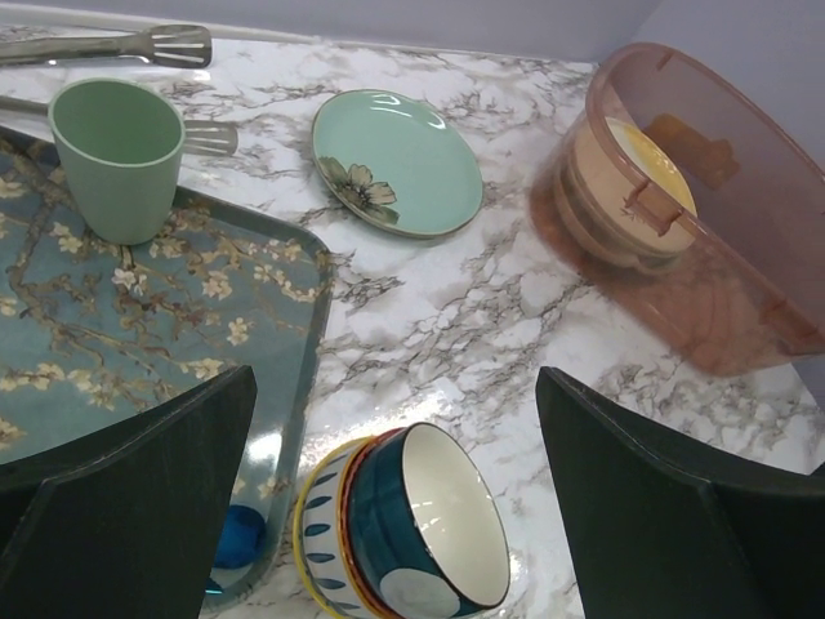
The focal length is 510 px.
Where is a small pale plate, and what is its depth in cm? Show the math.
Location: (391, 157)
Edge pixels: (332, 99), (460, 228)
Apparent size = √((460 - 332)² + (228 - 99)²) = 182 px
Physical size ≈ 19.8 cm
Distance from the camera = focal length × physical size / apparent size = 510 × 19.8 / 182 = 55.5 cm
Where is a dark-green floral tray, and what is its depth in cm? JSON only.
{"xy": [110, 328], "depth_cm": 36.8}
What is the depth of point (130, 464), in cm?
8.7
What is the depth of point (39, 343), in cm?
34.6
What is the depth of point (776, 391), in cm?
68.3
